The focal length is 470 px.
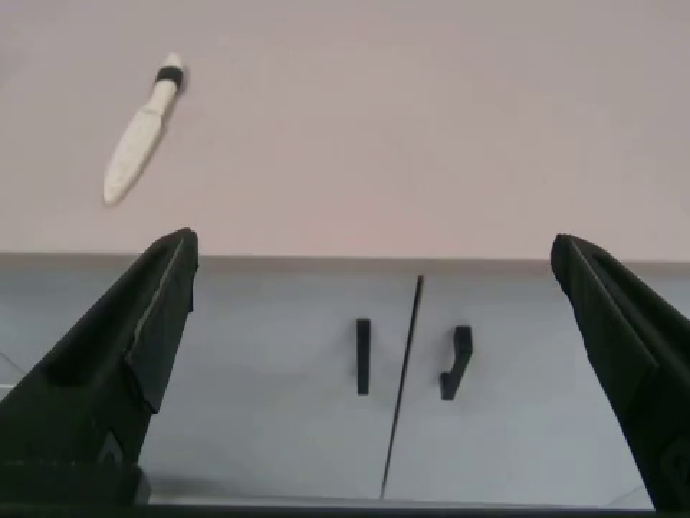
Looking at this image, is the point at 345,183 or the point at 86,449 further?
the point at 345,183

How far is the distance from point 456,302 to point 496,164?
0.350 feet

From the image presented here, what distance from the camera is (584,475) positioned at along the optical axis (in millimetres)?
599

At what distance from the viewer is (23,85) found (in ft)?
1.42

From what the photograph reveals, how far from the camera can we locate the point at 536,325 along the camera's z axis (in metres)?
0.35

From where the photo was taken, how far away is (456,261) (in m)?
0.30

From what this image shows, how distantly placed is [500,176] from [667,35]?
28.2 cm

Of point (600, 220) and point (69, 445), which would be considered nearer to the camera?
point (69, 445)

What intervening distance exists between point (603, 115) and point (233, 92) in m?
0.31

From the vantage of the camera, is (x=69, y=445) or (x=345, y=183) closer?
(x=69, y=445)

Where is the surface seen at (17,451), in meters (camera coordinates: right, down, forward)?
(-0.045, 0.026, 0.064)

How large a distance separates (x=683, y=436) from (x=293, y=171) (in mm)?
303

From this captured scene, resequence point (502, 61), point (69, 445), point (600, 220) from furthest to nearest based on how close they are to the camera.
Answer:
point (502, 61)
point (600, 220)
point (69, 445)

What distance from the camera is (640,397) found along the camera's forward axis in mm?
89

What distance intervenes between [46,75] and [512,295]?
460 millimetres

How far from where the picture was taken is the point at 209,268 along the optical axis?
31.3 cm

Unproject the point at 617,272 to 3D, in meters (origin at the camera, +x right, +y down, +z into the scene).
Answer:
(0.061, 0.003, 0.104)

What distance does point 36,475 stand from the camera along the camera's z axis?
59 millimetres

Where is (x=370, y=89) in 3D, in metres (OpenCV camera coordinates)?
(0.022, -0.146, 0.407)

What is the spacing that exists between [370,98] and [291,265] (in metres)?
0.18

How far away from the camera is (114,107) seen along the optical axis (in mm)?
407

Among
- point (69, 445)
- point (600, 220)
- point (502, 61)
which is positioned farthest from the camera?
point (502, 61)

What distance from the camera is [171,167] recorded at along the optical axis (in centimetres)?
35.6
